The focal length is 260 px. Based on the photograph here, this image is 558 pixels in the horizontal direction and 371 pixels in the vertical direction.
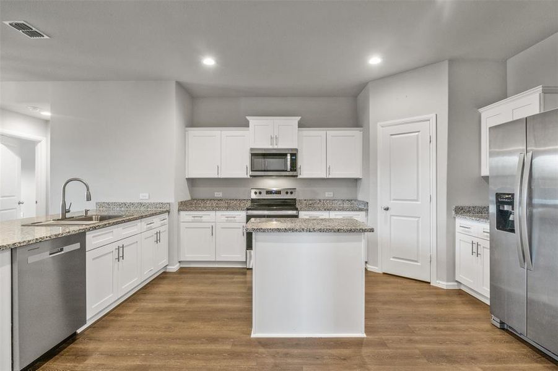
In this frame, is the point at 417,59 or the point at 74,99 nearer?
the point at 417,59

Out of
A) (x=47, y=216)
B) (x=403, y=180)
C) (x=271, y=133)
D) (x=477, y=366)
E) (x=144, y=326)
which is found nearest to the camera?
(x=477, y=366)

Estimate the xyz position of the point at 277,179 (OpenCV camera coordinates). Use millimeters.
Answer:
(-34, -117, 4758)

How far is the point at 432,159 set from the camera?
339 cm

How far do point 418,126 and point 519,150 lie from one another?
1489 millimetres

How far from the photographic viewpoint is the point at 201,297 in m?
3.04

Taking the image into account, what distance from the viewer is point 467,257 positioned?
120 inches

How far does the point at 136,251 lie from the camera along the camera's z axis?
3105 mm

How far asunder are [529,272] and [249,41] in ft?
10.7

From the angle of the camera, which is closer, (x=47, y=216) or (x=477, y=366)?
(x=477, y=366)

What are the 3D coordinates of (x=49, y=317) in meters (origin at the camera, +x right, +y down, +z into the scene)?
(-1.67, 0.96, 1.92)

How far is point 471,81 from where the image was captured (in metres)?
3.33

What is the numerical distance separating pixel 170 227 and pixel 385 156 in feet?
11.0

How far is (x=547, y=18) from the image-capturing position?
8.13ft

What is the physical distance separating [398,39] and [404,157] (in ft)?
4.92

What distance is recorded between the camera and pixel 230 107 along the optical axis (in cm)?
485

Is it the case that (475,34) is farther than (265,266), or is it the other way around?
(475,34)

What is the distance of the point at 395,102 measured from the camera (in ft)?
12.2

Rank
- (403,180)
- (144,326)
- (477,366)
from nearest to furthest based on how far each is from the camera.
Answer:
1. (477,366)
2. (144,326)
3. (403,180)

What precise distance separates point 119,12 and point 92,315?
272cm

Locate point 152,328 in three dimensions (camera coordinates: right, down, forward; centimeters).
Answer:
(-115, 129, 238)

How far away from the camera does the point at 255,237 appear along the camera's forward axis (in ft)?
7.21

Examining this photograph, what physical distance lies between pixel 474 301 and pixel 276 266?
2.38 m
